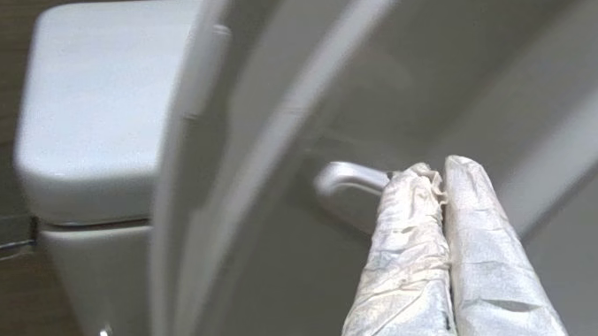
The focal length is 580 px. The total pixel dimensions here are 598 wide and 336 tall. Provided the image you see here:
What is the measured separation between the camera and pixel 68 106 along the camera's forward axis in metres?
0.268

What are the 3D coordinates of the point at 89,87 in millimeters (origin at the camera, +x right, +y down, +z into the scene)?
(-93, -36, 280)

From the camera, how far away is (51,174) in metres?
0.239

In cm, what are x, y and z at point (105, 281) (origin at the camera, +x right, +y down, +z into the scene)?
(-8.4, 5.1, 26.5)

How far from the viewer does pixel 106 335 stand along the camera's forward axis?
0.286 metres

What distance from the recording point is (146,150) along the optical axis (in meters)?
0.246

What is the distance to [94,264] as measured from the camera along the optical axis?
0.850ft

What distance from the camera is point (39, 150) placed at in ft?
0.806

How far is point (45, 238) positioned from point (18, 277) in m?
0.372

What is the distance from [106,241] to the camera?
0.253 metres

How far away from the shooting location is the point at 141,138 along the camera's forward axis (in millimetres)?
252

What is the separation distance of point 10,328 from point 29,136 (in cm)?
44.3

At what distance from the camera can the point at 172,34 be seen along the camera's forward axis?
0.326 m

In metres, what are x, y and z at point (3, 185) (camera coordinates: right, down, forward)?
(-0.135, 0.009, 0.288)
